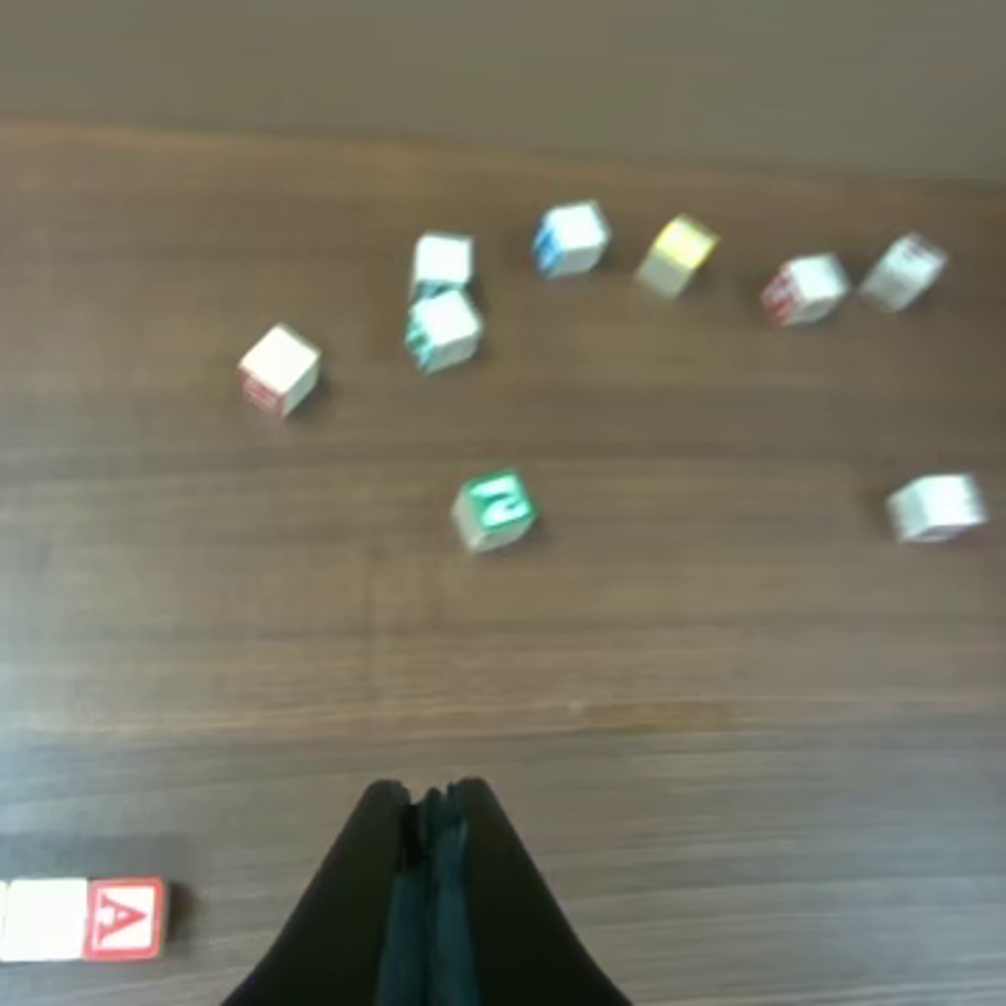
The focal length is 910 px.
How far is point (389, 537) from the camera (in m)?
0.484
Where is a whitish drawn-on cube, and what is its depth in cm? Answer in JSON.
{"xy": [280, 364], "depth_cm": 48.1}
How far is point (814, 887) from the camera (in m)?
0.444
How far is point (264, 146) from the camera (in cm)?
57.6
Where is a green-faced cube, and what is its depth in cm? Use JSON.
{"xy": [493, 512], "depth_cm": 46.5}
